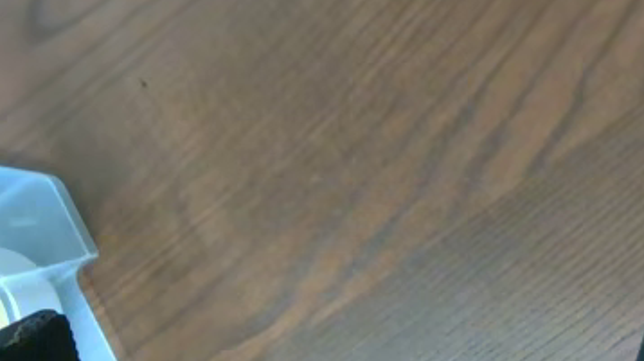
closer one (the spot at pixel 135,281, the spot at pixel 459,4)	The spot at pixel 459,4.
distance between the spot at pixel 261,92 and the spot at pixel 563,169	16.7 centimeters.
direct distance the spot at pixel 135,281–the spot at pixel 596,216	26.1 centimeters.
